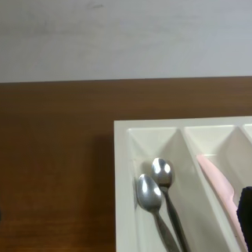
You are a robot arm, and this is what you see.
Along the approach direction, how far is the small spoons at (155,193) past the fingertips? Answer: 15.1 cm
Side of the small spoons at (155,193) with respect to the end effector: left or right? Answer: Right
